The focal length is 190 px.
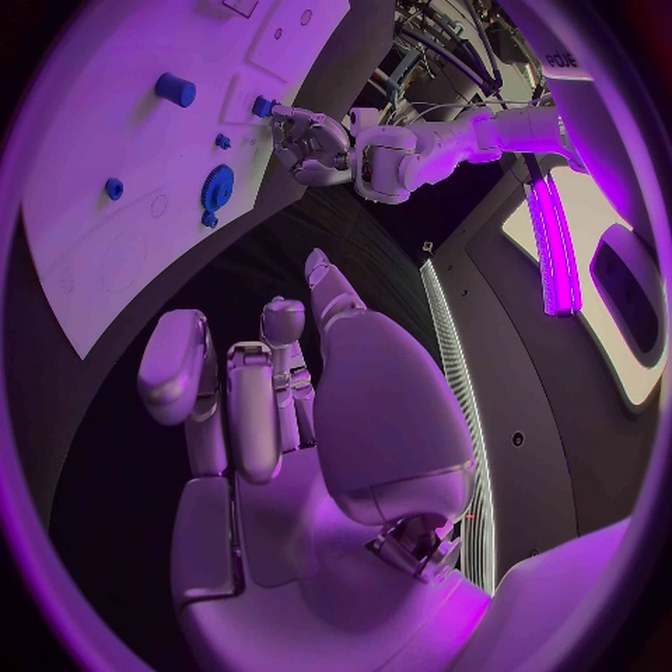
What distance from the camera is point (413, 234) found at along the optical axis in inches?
97.51

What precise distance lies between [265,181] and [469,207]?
10.191ft

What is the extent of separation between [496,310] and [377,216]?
1.843 m

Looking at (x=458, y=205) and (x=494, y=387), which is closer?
(x=494, y=387)

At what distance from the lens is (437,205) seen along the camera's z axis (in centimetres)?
223.5

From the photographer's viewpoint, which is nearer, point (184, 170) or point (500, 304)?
point (184, 170)

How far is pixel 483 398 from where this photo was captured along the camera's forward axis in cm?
113.5

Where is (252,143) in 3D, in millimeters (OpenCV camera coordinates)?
(-115, -228, 210)

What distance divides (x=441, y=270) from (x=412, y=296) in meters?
0.735

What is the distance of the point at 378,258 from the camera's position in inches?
74.13

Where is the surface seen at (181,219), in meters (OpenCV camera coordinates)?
(-0.198, -0.124, 0.186)

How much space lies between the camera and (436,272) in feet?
7.754

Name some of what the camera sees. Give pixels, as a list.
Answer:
- blue cylinder (175, 87)
- board (84, 238)

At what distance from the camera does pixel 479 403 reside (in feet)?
3.772

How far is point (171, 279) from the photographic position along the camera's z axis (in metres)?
0.241

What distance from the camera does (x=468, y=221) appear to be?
2.120 meters

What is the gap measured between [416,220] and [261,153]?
9.026 ft

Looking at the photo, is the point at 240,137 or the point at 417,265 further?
the point at 417,265
